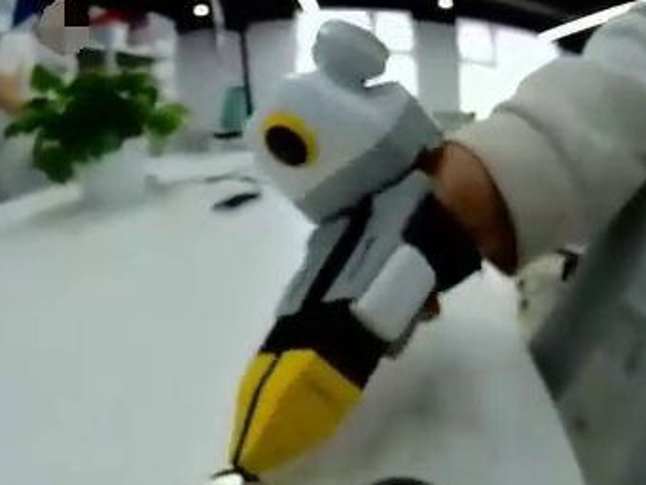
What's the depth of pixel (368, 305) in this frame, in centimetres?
13.4 centimetres, roughly.

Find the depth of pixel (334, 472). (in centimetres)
Approximately 14.9 centimetres.

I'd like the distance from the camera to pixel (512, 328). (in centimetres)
It's 28.2 centimetres away.

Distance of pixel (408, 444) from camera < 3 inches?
no

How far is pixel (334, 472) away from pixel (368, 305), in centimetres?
I'd say 7.5 centimetres.

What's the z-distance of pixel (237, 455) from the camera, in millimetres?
131 millimetres from the camera.

